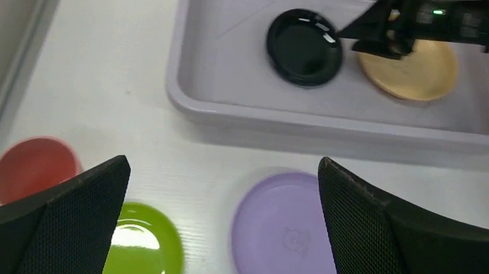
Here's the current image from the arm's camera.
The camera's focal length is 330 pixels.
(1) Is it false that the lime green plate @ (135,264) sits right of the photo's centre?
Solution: yes
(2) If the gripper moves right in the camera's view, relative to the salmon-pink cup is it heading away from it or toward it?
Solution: away from it
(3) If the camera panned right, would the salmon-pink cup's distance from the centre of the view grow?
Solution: yes
